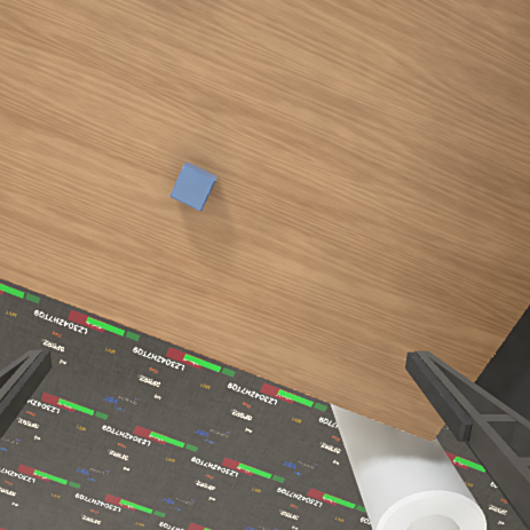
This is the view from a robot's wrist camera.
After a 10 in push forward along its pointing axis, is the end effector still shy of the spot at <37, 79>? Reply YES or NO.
NO
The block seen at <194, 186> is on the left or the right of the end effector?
left
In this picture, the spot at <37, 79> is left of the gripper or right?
left
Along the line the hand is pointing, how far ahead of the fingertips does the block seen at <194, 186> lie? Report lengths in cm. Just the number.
17.8
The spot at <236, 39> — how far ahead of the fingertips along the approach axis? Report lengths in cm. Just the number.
19.9
